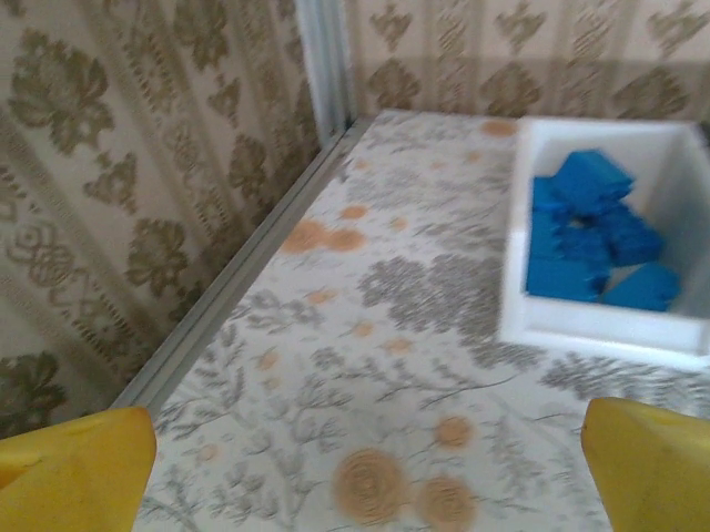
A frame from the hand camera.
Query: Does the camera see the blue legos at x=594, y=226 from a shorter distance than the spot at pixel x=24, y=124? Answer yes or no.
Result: No
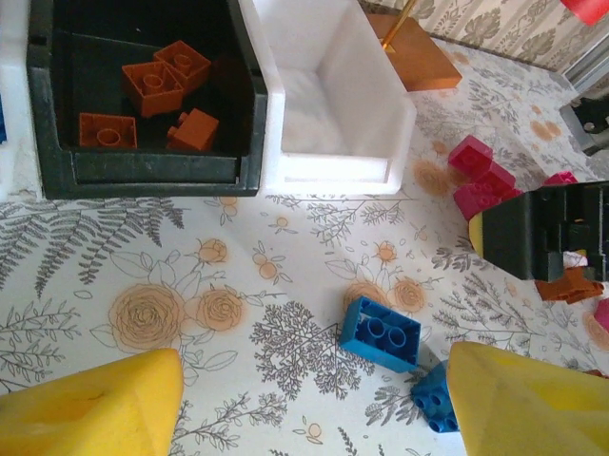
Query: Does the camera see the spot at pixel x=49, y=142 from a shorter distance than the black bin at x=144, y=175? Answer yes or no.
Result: Yes
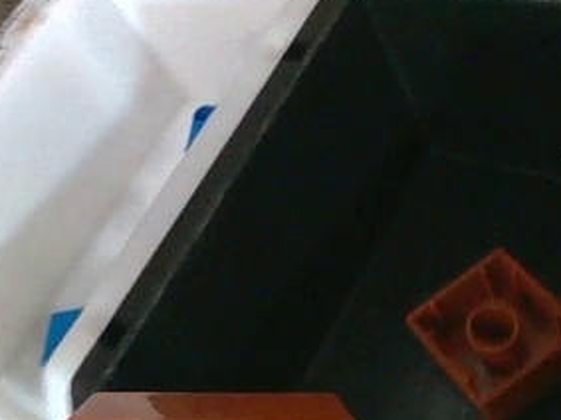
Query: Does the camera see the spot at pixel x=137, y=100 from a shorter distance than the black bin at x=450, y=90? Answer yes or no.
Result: No
